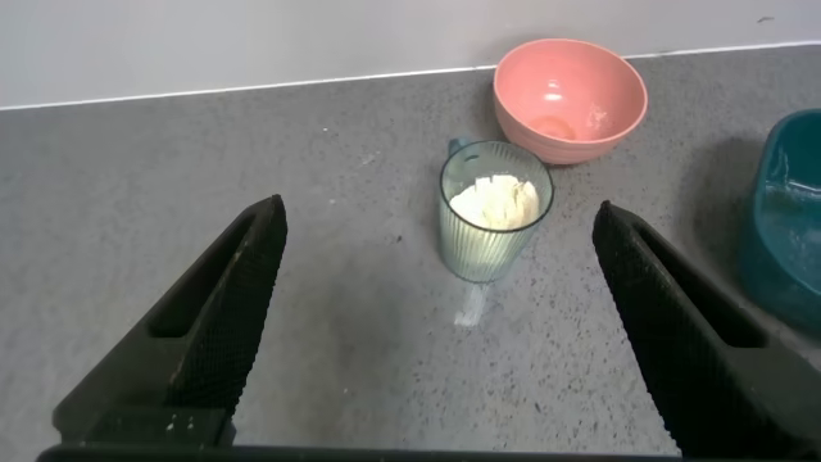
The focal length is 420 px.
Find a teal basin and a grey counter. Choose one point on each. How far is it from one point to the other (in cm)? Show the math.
Teal basin: at (785, 212), depth ~ 40.3 cm
Grey counter: at (193, 167), depth ~ 46.1 cm
Offset in the image plane ~ 61.3 cm
Depth offset = 46.1 - 40.3 = 5.8 cm
Straight-line distance = sqrt(offset in the image plane**2 + depth offset**2) = sqrt(61.3**2 + 5.8**2) = 61.6 cm
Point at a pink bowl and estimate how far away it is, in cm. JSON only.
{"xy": [570, 98], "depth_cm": 45.7}
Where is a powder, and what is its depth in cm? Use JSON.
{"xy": [494, 203], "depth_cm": 34.9}
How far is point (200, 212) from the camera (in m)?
0.430
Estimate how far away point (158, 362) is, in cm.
6.9
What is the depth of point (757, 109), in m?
0.480
